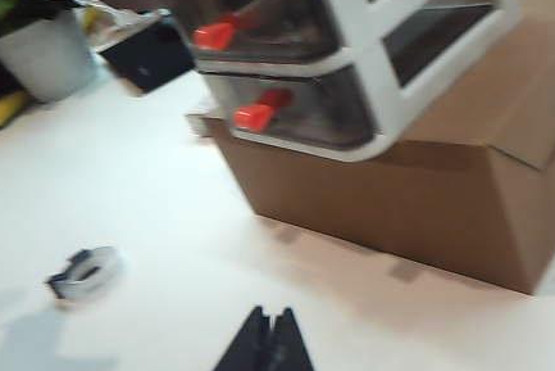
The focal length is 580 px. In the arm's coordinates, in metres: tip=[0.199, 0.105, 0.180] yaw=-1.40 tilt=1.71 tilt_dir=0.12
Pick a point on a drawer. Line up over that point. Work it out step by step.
Drawer: at (319, 112)
Spot straight below the gripper: below the picture
Gap right in the picture ~ -0.014 m
Gap up in the picture ~ 0.196 m
Picture right, in the arm's axes = (cos(yaw), sin(yaw)) = (cos(-1.40), sin(-1.40)) = (0.170, -0.985)
Picture up, in the arm's axes = (-sin(yaw), cos(yaw)) = (0.985, 0.170)
Move = gap right * picture right + gap up * picture up = -0.014 * (0.170, -0.985) + 0.196 * (0.985, 0.170) = (0.191, 0.047) m
New position = tip + move = (0.199, 0.105) + (0.191, 0.047) = (0.390, 0.152) m
Length of the move = sqrt(0.191**2 + 0.047**2) = 0.197 m
Lined up already (within 0.02 m)? 0.197 >= 0.02, so no
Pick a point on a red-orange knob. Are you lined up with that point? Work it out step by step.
Red-orange knob: at (214, 36)
Spot straight below the gripper: below the picture
Gap right in the picture ~ -0.054 m
Gap up in the picture ~ 0.214 m
Picture right, in the arm's axes = (cos(yaw), sin(yaw)) = (cos(-1.40), sin(-1.40)) = (0.170, -0.985)
Picture up, in the arm's axes = (-sin(yaw), cos(yaw)) = (0.985, 0.170)
Move = gap right * picture right + gap up * picture up = -0.054 * (0.170, -0.985) + 0.214 * (0.985, 0.170) = (0.202, 0.090) m
New position = tip + move = (0.199, 0.105) + (0.202, 0.090) = (0.401, 0.195) m
Length of the move = sqrt(0.202**2 + 0.090**2) = 0.221 m
Lined up (within 0.02 m)? 0.221 >= 0.02, so no
